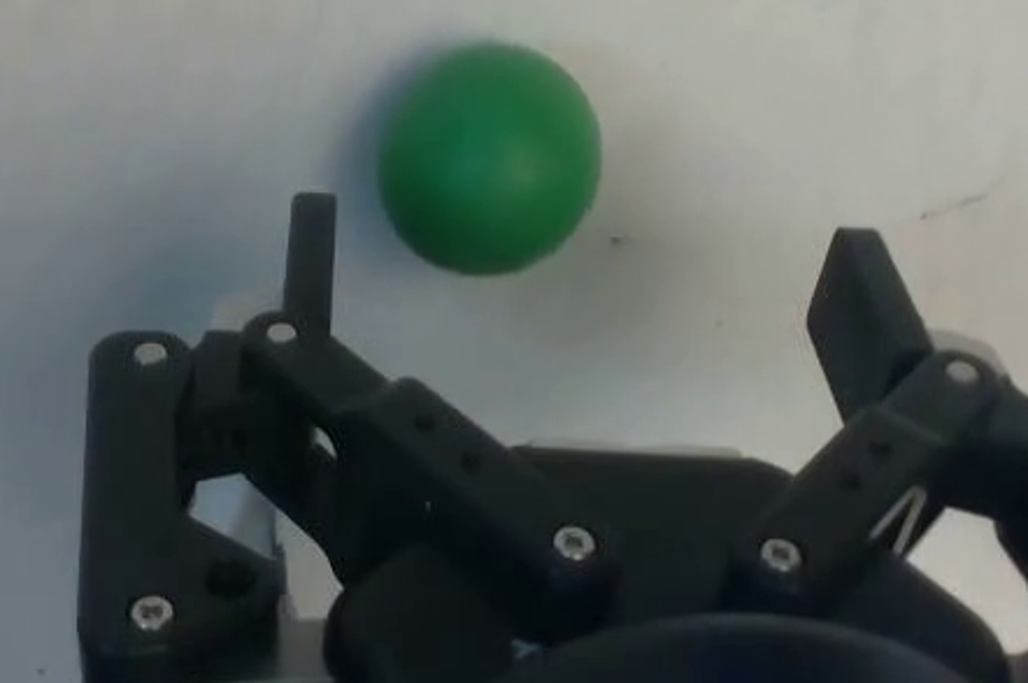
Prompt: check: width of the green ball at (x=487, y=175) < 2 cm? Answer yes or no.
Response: No.

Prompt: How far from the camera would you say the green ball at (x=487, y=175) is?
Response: Approximately 25.3 cm.

